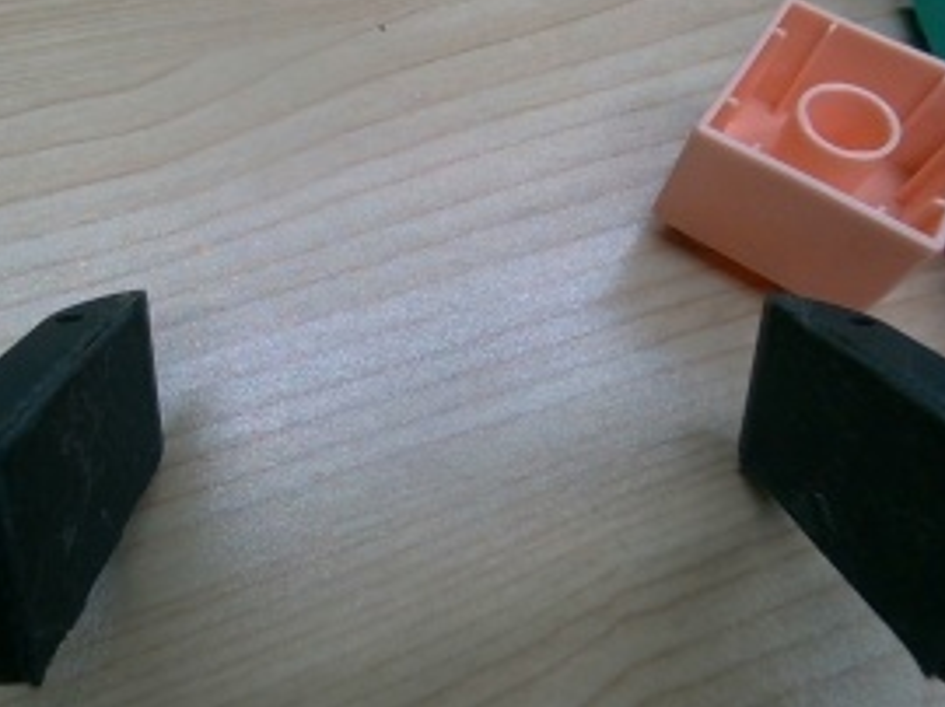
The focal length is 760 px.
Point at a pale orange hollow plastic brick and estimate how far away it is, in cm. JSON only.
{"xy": [817, 183], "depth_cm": 9.2}
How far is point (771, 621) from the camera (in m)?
0.092
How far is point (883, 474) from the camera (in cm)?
6.8
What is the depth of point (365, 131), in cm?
12.8
